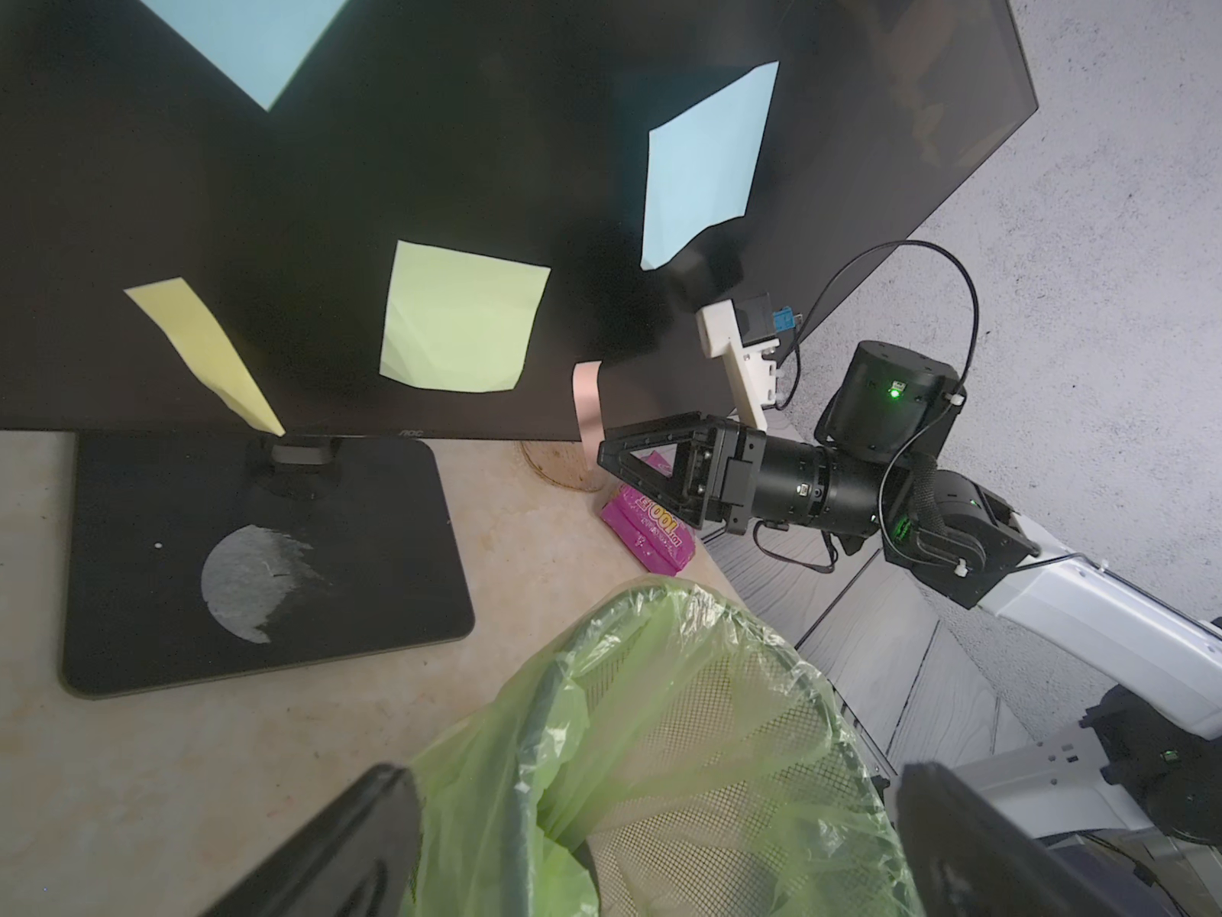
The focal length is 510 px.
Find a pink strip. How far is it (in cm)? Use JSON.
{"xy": [585, 374], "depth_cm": 35.5}
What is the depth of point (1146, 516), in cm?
60.1
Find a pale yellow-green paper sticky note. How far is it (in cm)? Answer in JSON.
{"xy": [167, 300], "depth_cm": 20.1}
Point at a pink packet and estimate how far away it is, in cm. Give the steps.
Position in the image: (656, 536)
Edges: (613, 497), (685, 565)
Span in the image = sqrt((685 - 613)^2 + (565 - 497)^2) = 99 px
Real span: about 12.8 cm
Depth = focal length * real span / span in the image = 510 * 12.8 / 99 = 65.9 cm
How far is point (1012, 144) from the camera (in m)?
0.58
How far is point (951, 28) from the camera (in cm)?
25.7
